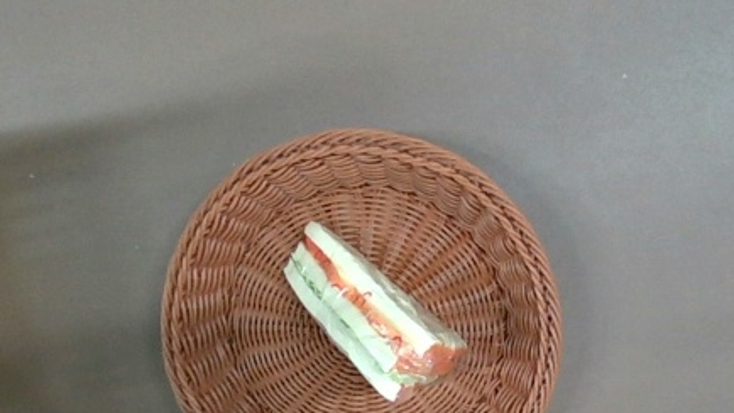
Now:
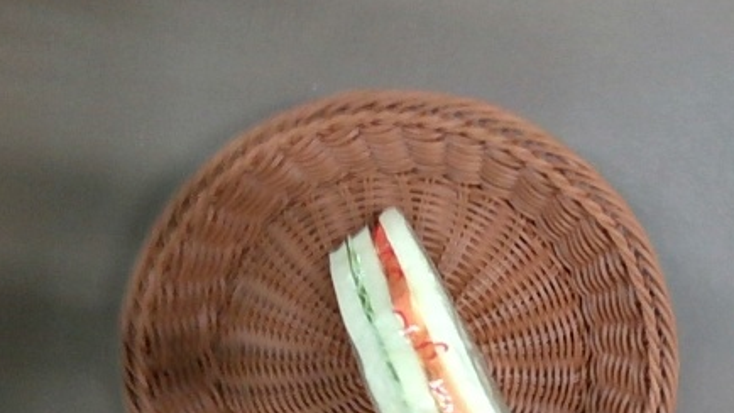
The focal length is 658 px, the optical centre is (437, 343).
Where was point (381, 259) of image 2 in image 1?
[315, 258]
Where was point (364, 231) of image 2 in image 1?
[299, 244]
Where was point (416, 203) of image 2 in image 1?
[329, 213]
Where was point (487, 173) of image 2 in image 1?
[365, 173]
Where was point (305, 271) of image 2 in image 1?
[274, 289]
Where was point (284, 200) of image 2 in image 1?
[242, 246]
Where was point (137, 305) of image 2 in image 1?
[171, 352]
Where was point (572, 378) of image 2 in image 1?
[487, 290]
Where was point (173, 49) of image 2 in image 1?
[133, 178]
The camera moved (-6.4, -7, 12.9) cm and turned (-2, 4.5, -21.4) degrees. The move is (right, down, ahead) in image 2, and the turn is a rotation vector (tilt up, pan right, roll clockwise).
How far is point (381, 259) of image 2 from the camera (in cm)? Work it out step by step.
Same point in image 1: (315, 258)
Lens distortion: small
Without the rotation = (315, 258) rotated by (2, -4.5, 21.4) degrees = (306, 184)
Disparity in x = 306 − 381 = -75 px
Pixels from centre = 306 − 437 = -131 px
Depth = (focal length × move right − pixels from centre × move ahead) / disparity = (658 × (-6.4) − (-131) × 12.9) / (-75) = (-4211.2 − (-1689.9)) / (-75) = -2521.3 / (-75) = 33.6 cm
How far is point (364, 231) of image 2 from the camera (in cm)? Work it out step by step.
Same point in image 1: (299, 244)
Lens distortion: small
Without the rotation = (299, 244) rotated by (2, -4.5, 21.4) degrees = (296, 165)
Disparity in x = 296 − 364 = -68 px
Pixels from centre = 296 − 437 = -141 px
Depth = (focal length × move right − pixels from centre × move ahead) / disparity = (658 × (-6.4) − (-141) × 12.9) / (-68) = (-4211.2 − (-1818.9)) / (-68) = -2392.3 / (-68) = 35.2 cm
